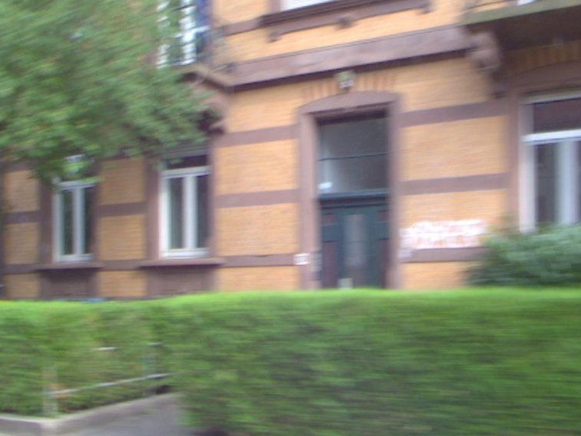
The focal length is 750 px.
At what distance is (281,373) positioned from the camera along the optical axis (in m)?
5.52

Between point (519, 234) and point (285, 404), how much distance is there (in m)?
5.48

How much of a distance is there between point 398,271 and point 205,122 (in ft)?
13.6

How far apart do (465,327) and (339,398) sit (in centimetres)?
107

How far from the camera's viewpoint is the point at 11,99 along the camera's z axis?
787 centimetres

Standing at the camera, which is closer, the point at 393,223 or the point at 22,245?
the point at 393,223

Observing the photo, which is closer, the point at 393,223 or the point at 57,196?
the point at 393,223

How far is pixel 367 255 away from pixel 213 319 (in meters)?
5.86

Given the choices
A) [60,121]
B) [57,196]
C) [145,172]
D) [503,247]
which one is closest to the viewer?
[60,121]

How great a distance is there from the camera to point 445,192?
420 inches

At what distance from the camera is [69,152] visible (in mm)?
8582

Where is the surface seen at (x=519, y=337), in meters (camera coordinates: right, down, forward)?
(1.41, 0.71, 4.58)

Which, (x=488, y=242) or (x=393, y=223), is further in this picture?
(x=393, y=223)

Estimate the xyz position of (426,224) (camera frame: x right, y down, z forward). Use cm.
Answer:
(195, 11, 1073)

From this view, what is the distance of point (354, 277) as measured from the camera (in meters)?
13.2

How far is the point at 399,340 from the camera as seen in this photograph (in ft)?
16.5

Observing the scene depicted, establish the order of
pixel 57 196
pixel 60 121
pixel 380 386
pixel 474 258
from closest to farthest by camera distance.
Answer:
pixel 380 386
pixel 60 121
pixel 474 258
pixel 57 196

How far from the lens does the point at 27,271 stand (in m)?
14.4

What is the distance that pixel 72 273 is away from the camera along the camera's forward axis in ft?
45.7

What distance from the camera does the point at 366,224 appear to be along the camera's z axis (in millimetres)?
11442

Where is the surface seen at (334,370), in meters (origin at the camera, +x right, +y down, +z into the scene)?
(0.32, 1.04, 5.25)

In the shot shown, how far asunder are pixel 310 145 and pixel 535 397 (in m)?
7.68

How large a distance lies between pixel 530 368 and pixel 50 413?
4.54 m
